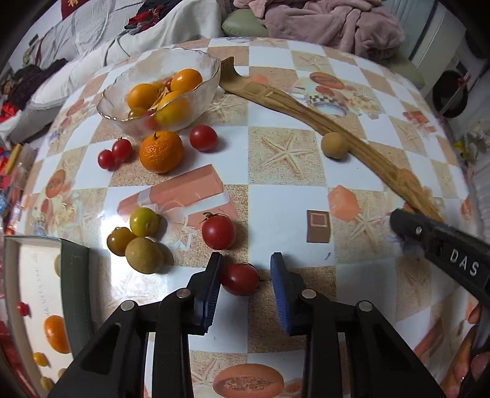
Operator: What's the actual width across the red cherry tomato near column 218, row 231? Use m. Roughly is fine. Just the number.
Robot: 0.02
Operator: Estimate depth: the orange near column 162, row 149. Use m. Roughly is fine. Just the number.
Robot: 0.13
